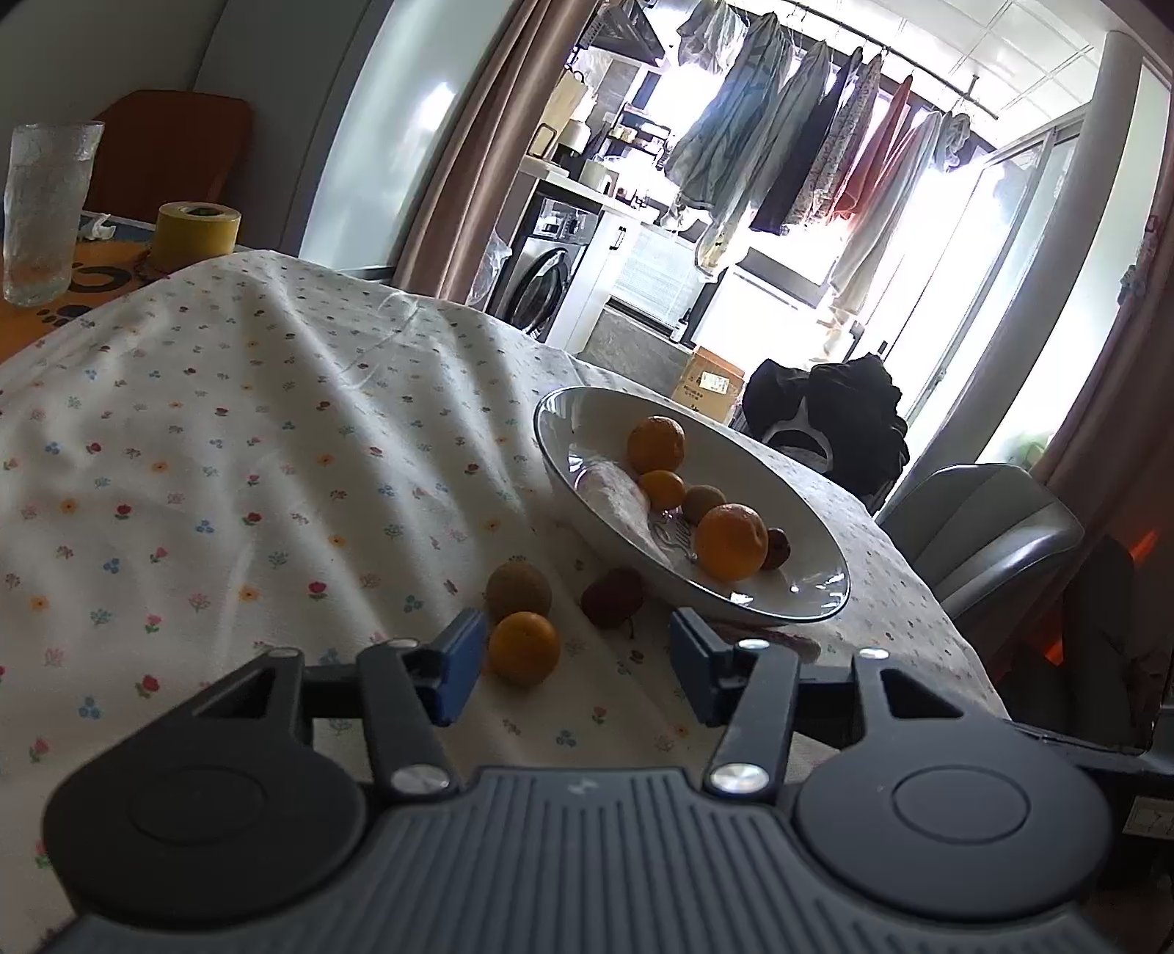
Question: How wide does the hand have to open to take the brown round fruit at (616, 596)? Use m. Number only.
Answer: 0.028

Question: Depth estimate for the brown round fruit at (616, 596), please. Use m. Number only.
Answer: 0.221

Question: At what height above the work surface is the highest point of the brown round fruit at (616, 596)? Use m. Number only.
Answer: 0.021

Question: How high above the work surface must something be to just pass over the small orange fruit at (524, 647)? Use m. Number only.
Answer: 0.020

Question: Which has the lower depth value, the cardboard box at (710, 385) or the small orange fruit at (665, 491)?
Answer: small orange fruit

